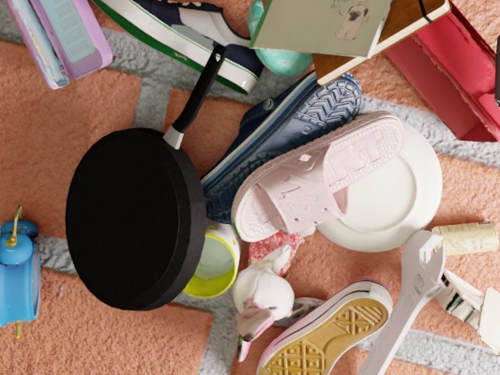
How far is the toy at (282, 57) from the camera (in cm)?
104.1
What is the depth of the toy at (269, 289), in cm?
107.6
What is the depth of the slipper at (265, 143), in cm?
106.5
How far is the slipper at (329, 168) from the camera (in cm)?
102.1
